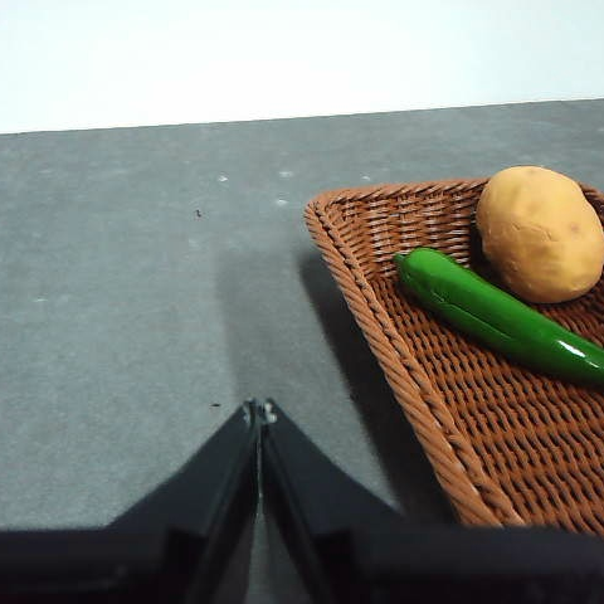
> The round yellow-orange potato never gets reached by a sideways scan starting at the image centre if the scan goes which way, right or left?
Left
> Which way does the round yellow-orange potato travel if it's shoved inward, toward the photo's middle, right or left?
Left
